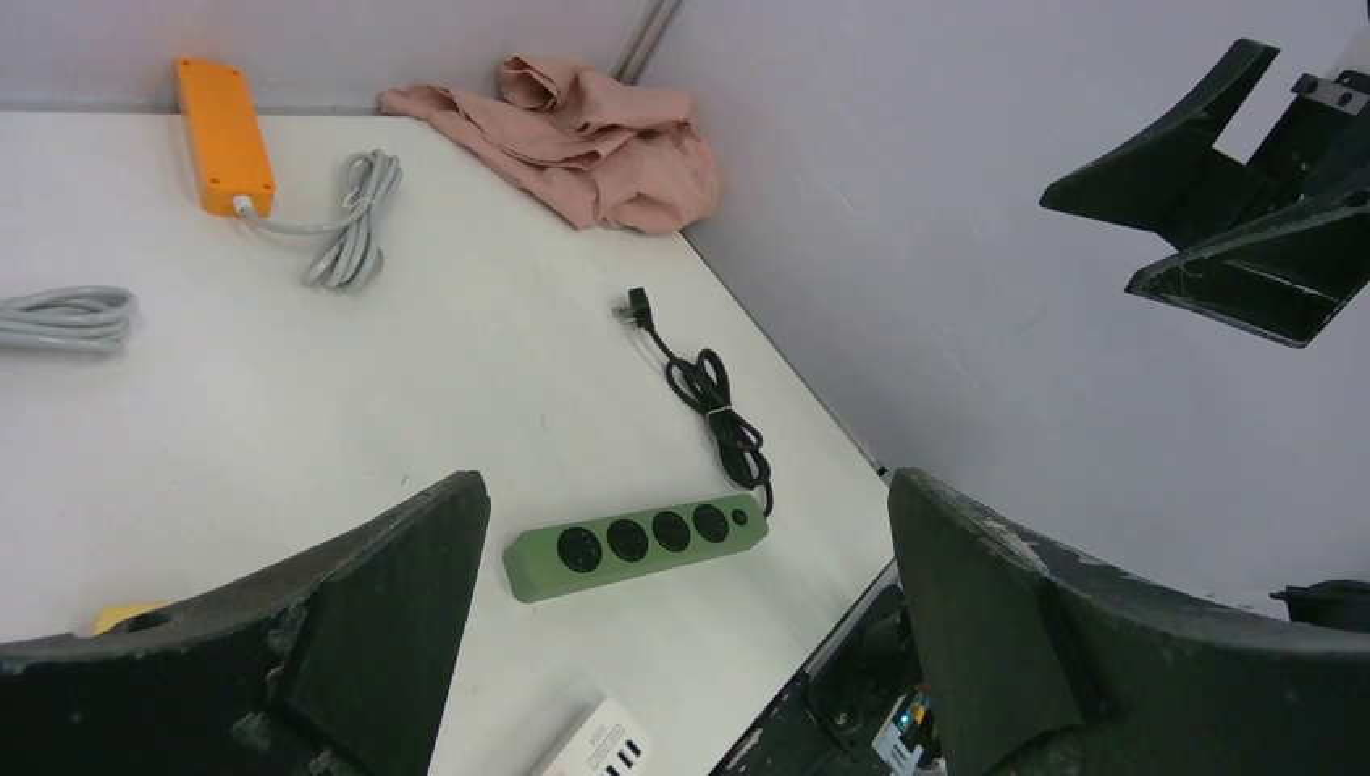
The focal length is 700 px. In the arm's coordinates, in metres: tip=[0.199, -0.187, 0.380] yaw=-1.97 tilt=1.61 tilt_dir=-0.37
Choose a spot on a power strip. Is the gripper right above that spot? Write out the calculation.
Power strip: pixel (606, 747)
Where the gripper would land: below the image
Offset right in the image ≈ 0.140 m
Offset up in the image ≈ 0.047 m
Image right, in the arm's axes = (cos(yaw), sin(yaw)) = (cos(-1.97), sin(-1.97)) = (-0.389, -0.921)
Image up, in the arm's axes = (-sin(yaw), cos(yaw)) = (0.921, -0.389)
Move = offset right × image right + offset up × image up = 0.140 × (-0.389, -0.921) + 0.047 × (0.921, -0.389) = (-0.011, -0.147) m
New position = tip + move = (0.199, -0.187) + (-0.011, -0.147) = (0.188, -0.334) m
Length of the move = √((-0.011)² + (-0.147)²) = 0.147 m
Lined up (within 0.02 m)? 0.147 ≥ 0.02, so no
